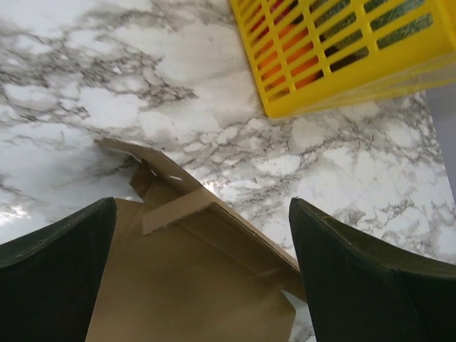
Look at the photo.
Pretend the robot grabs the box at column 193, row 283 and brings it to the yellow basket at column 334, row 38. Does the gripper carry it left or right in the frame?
right

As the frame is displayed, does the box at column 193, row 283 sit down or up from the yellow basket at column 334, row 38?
down

